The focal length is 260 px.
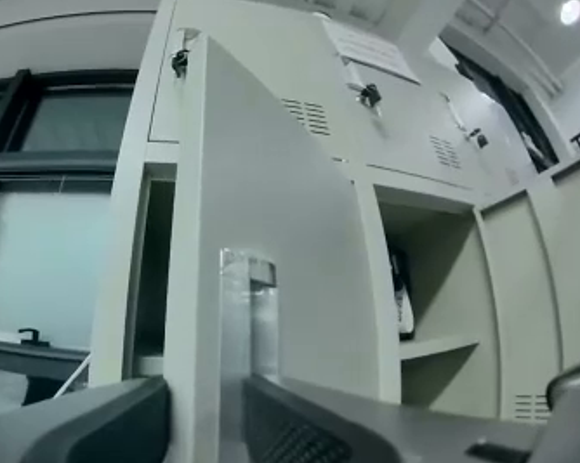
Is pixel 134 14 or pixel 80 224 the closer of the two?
pixel 80 224

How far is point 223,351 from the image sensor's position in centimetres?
9.6

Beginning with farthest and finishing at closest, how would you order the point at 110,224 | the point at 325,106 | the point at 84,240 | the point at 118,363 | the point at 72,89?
1. the point at 72,89
2. the point at 84,240
3. the point at 325,106
4. the point at 110,224
5. the point at 118,363

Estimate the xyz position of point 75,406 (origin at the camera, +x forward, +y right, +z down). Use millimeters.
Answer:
(45, -53, 48)

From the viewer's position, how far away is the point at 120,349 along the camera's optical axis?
179 mm

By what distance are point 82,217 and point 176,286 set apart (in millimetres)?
1119

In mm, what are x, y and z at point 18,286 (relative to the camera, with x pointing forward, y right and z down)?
(650, -1037, 214)

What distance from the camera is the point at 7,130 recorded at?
820 mm

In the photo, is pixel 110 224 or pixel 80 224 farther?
pixel 80 224

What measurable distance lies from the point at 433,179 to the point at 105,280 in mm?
482

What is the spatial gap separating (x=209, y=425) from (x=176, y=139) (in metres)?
0.289

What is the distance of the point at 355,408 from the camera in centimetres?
6.8

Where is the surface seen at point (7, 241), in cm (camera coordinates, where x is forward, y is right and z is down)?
(68.4, -115.4, 2.6)

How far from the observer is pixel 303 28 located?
19.52 inches

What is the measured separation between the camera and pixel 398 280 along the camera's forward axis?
524 mm

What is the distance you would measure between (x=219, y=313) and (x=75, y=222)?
1.132 m

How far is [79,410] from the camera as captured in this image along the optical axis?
44mm

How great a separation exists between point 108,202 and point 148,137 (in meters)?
0.901

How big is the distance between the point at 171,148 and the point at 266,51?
278 millimetres

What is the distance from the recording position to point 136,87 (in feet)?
0.951

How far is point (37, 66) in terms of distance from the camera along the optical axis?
93.9 cm

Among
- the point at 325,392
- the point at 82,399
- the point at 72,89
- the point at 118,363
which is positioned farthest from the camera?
the point at 72,89
